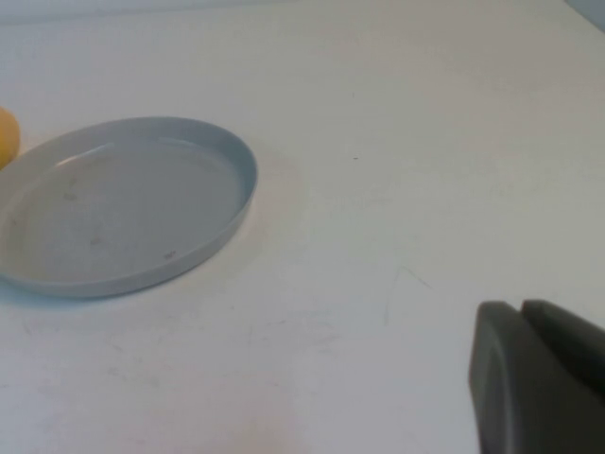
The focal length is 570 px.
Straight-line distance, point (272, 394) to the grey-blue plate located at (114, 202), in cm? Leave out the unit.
19.5
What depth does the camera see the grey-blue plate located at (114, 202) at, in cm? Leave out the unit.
39.8
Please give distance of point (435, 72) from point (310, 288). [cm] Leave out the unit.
31.0
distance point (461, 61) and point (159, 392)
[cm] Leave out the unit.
43.5
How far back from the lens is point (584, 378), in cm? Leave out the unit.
8.8
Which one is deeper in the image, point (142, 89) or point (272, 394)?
point (142, 89)
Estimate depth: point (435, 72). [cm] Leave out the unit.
54.7
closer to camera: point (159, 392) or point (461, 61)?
point (159, 392)
